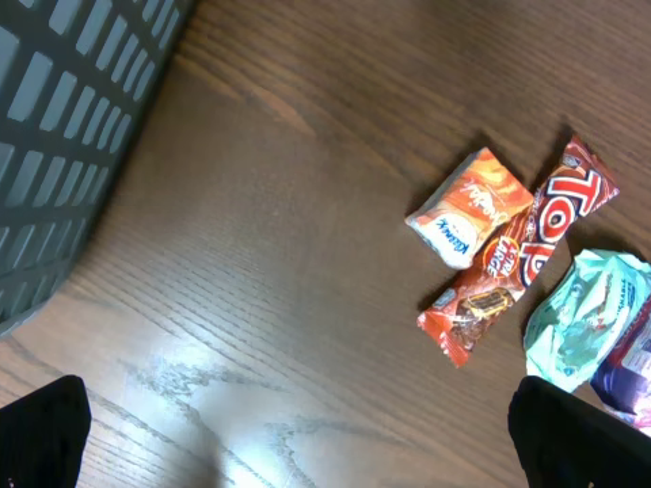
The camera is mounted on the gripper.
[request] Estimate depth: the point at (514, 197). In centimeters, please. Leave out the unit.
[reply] 31.0
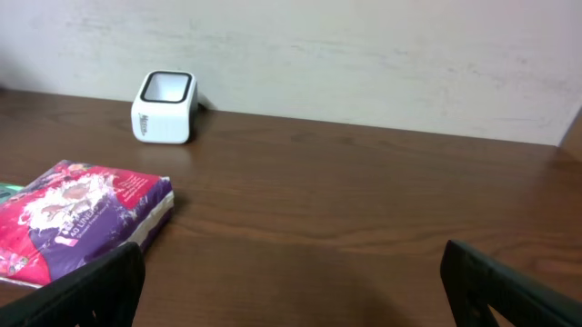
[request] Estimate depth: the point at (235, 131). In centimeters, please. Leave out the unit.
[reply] 53.8
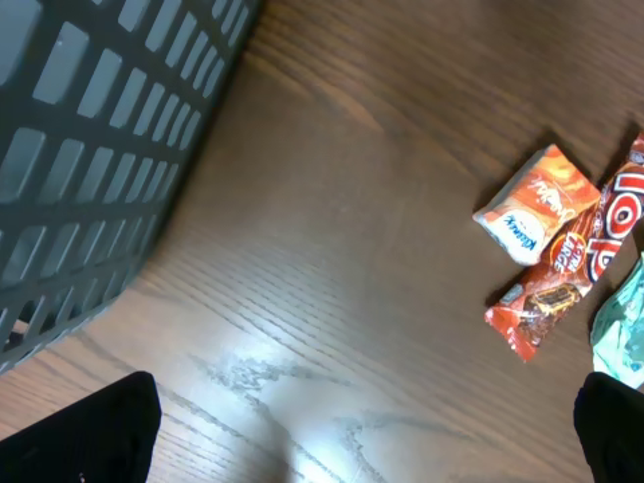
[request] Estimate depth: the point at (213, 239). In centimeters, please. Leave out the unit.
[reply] 34.0
